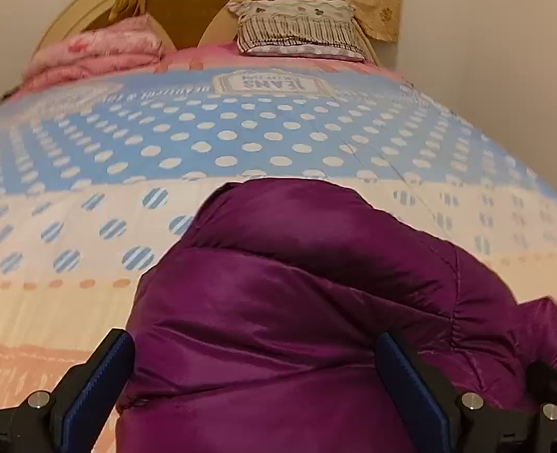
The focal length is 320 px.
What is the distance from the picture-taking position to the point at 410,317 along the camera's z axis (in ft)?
0.346

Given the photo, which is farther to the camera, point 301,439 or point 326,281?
point 326,281

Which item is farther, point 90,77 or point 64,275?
point 90,77

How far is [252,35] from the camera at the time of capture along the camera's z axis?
1181 mm

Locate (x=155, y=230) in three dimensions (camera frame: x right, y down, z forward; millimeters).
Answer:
(-118, 3, 294)

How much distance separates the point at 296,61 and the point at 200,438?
1.243 metres

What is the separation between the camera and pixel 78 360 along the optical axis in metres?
0.175

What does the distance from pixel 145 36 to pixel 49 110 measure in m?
0.586

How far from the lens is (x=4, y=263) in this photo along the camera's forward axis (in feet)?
0.780

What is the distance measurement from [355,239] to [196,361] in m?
0.065

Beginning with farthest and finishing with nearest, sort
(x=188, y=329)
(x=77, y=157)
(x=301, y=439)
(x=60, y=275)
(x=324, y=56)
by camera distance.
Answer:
(x=324, y=56), (x=77, y=157), (x=60, y=275), (x=188, y=329), (x=301, y=439)

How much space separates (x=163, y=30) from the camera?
128.9 centimetres

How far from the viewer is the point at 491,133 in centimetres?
140.1

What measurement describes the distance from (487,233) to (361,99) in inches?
19.81

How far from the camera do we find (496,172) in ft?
1.589

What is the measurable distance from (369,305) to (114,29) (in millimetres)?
1496

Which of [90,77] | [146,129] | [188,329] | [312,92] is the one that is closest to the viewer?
[188,329]

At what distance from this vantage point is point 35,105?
27.99 inches

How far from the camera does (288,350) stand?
9.7cm

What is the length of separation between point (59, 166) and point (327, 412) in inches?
19.09

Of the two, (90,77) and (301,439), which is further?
(90,77)

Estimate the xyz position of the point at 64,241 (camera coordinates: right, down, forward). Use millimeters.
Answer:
(-212, 13, 270)

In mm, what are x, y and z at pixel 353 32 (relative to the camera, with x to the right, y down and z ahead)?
(368, -916, 1301)
